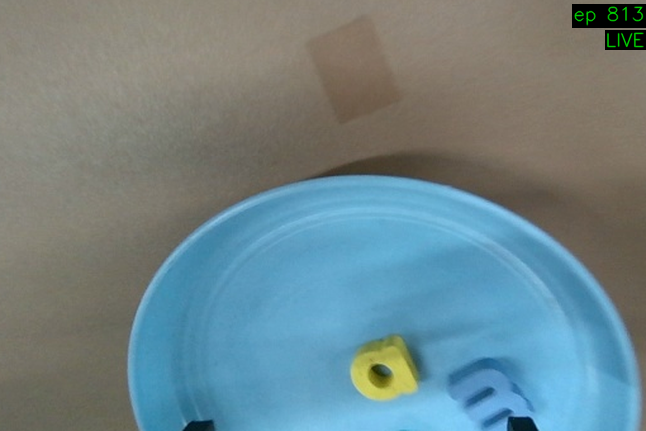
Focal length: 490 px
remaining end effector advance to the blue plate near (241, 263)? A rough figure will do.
3 cm
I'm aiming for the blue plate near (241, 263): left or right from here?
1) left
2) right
1
